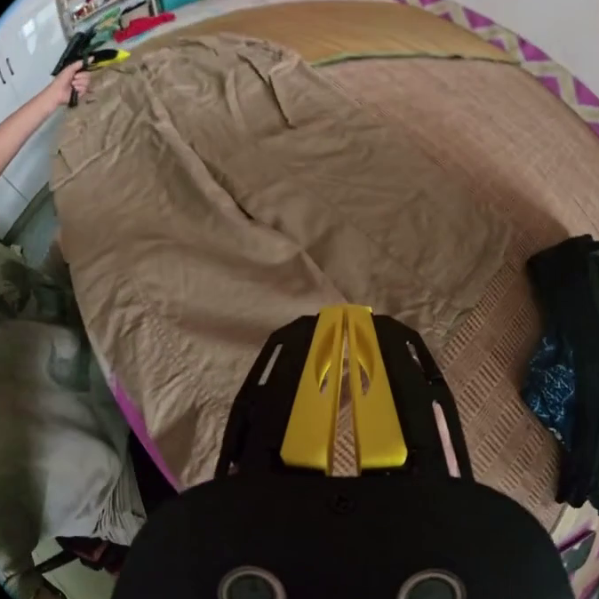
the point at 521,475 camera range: 286 millimeters
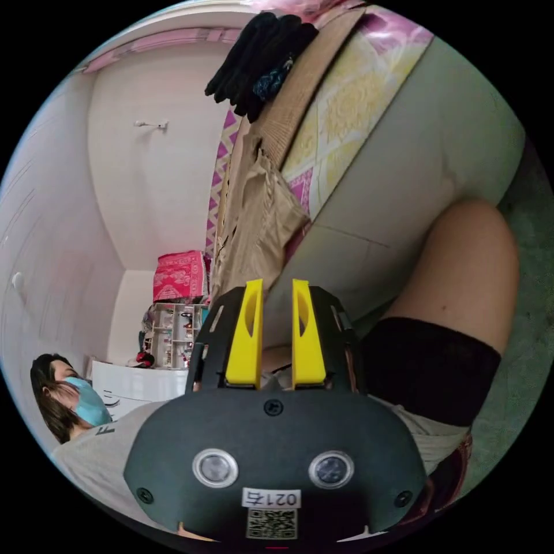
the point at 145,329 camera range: 3952 millimeters
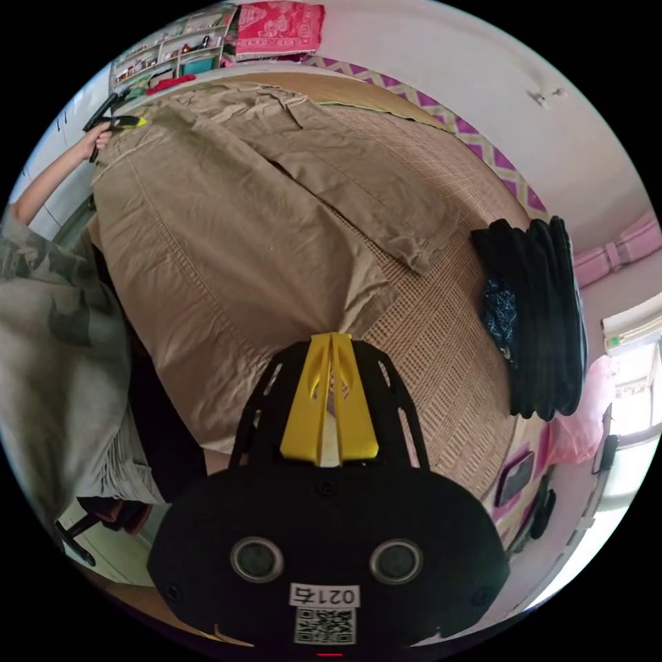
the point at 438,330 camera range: 385 millimeters
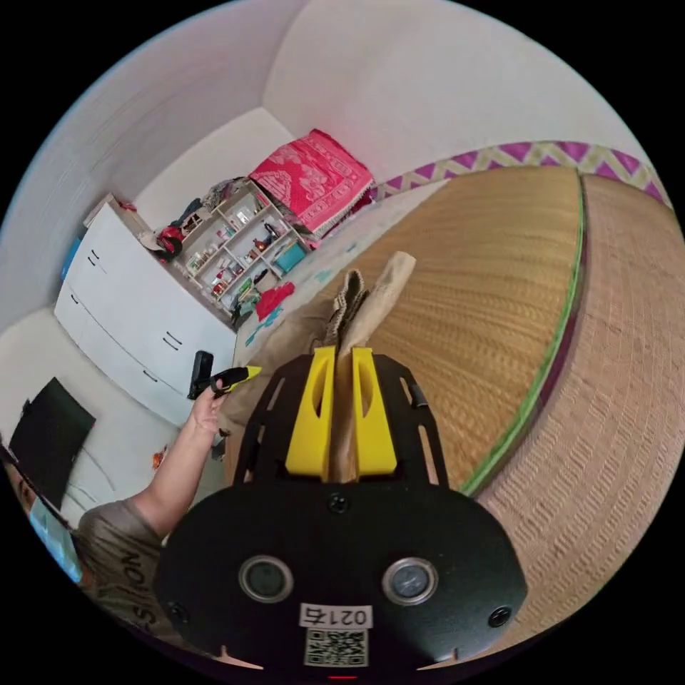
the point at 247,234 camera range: 3251 millimeters
